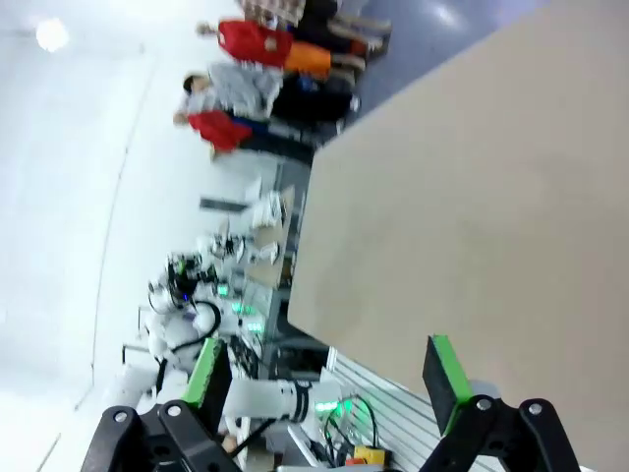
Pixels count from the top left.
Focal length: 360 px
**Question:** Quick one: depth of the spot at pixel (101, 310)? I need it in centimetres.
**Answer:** Approximately 414 cm.

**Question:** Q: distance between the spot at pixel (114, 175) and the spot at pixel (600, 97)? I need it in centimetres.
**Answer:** Approximately 503 cm.

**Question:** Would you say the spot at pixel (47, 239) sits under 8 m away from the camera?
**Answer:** Yes.

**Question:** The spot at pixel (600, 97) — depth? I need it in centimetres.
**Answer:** Approximately 29 cm.

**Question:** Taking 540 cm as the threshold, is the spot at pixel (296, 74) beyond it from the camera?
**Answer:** No.

